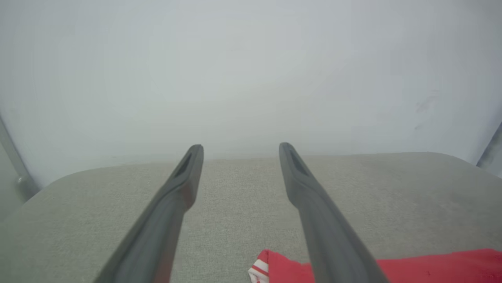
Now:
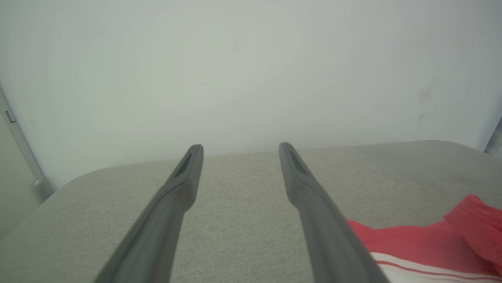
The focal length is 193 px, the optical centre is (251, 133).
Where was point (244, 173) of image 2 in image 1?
[237, 182]
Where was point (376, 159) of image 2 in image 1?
[373, 172]
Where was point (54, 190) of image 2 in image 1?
[39, 189]
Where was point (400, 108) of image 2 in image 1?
[397, 118]
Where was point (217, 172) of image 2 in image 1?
[208, 181]
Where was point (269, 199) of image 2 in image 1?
[261, 214]
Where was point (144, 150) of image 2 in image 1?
[134, 151]
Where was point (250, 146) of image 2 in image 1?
[244, 151]
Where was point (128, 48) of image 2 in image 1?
[120, 45]
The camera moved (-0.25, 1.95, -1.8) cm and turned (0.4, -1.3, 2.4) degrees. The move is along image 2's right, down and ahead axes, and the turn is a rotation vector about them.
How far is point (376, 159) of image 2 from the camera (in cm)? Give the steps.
Same point in image 1: (373, 172)
Lens distortion: small
With the camera's turn undone = (373, 172) rotated by (-0.4, 1.3, -2.4) degrees = (381, 169)
Disparity in y = 169 - 159 = 10 px
Pixels from centre = 169 - 133 = 36 px
Depth = (focal length · move down - pixels from centre · move ahead) / disparity = (193 · 1.95 - 36 · (-1.8)) / 10 = (376.35 - (-64.8)) / 10 = 441.15 / 10 = 44.1 cm
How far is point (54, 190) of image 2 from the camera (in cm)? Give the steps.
Same point in image 1: (39, 189)
Lens distortion: too large to triangulate
Estimated depth ≈ 64.0 cm
